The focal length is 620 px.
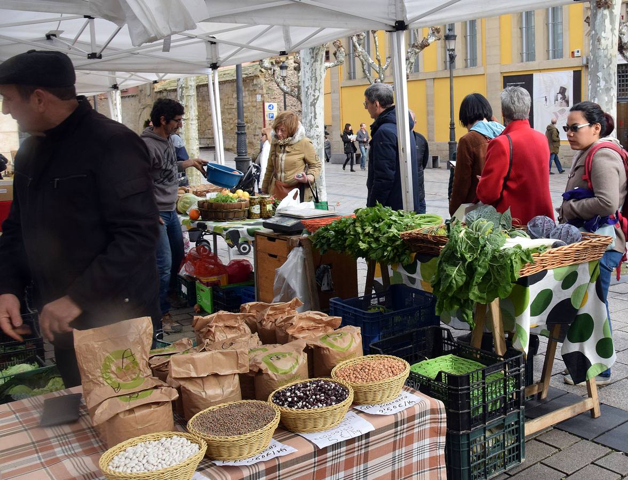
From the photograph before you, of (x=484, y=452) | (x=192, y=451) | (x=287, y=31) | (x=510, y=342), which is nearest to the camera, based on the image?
(x=192, y=451)

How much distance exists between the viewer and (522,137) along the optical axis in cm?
406

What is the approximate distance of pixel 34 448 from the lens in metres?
1.98

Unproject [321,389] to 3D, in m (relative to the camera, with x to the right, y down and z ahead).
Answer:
(0.03, 0.54, 2.23)

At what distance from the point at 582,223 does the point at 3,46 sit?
255 inches

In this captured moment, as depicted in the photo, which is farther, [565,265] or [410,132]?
[410,132]

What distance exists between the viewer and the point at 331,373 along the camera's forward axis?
2.45 metres

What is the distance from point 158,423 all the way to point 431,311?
7.44 feet

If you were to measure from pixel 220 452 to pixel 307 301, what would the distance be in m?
2.91

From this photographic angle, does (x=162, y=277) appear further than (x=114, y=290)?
Yes

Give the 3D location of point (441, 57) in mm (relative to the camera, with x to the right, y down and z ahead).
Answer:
(5657, -8083, 27469)

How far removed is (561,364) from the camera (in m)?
4.45

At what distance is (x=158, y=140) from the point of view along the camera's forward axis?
17.1ft

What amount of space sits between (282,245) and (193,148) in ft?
50.7

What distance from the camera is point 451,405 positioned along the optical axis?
108 inches

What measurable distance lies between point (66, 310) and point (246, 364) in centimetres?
63

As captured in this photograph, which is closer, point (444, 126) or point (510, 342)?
point (510, 342)

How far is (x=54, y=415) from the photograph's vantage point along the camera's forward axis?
2148 mm

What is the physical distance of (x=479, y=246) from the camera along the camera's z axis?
3.00m

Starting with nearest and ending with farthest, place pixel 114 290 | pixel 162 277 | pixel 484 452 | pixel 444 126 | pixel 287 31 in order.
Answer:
1. pixel 114 290
2. pixel 484 452
3. pixel 162 277
4. pixel 287 31
5. pixel 444 126

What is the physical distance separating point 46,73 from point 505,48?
25611 mm

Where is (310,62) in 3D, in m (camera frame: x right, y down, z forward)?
(-0.06, -3.32, 11.55)

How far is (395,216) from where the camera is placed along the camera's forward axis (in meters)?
4.09
